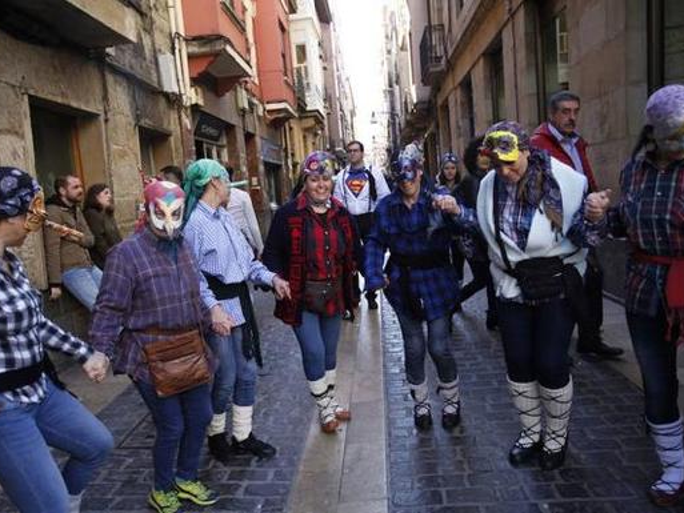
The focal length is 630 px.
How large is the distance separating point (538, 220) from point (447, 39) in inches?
690

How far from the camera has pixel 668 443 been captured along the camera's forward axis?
3063mm

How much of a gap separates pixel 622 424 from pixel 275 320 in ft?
15.5

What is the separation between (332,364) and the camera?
4.33m

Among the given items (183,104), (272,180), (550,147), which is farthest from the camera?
(272,180)

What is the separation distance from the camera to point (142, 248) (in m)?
3.01

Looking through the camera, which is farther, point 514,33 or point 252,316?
point 514,33

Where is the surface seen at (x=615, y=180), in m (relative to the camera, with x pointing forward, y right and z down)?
(7.41, 3.15, -0.88)

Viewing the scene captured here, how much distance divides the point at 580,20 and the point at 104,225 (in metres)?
6.23

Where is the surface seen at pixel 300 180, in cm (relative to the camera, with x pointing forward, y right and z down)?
(492, -32, -59)

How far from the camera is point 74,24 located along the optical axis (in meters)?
6.35

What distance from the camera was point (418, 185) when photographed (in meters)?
3.98

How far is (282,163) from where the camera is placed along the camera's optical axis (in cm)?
2156

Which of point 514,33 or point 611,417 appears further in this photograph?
point 514,33

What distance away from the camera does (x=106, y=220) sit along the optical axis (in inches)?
250

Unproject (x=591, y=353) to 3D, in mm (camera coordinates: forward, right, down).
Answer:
(5356, 2077, 812)

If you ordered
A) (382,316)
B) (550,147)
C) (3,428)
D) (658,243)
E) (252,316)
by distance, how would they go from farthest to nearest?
(382,316), (550,147), (252,316), (658,243), (3,428)

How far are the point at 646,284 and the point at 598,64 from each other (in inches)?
215

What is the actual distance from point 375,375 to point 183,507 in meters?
2.39

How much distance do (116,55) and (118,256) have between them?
5929mm

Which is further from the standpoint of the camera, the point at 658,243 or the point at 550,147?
the point at 550,147

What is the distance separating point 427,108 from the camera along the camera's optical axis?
92.9 feet

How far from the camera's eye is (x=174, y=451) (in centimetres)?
318
